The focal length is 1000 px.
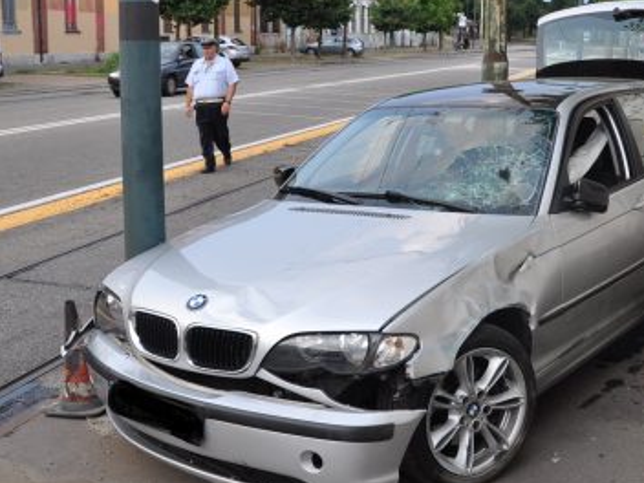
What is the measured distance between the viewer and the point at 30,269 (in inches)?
307

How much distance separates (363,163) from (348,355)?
1860 millimetres

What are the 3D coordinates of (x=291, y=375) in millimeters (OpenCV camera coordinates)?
(-103, 471, 3550)

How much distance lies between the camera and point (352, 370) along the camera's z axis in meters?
3.49

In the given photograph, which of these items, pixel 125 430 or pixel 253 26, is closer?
pixel 125 430

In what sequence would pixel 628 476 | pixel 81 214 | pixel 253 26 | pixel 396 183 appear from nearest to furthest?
pixel 628 476 → pixel 396 183 → pixel 81 214 → pixel 253 26

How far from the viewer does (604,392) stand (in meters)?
5.06

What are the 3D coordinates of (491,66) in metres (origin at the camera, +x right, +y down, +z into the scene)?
(1.92, -1.99, 11.21)

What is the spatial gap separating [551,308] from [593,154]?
1.08 meters

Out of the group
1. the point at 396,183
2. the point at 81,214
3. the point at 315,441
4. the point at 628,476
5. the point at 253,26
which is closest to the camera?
the point at 315,441

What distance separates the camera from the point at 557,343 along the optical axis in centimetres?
446

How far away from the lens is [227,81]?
1246 cm

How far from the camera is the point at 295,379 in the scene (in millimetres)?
3547

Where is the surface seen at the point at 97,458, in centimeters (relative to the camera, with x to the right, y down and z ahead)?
(-98, 95, 453)

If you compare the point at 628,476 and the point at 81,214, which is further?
the point at 81,214

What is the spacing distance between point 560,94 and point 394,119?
0.92m

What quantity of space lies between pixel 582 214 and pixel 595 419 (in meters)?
0.99

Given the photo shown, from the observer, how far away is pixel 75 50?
41308 mm

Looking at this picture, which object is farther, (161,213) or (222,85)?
(222,85)

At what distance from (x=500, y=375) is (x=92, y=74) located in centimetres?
3513

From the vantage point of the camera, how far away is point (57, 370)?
18.7ft

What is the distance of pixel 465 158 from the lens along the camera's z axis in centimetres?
493

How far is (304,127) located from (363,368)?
578 inches
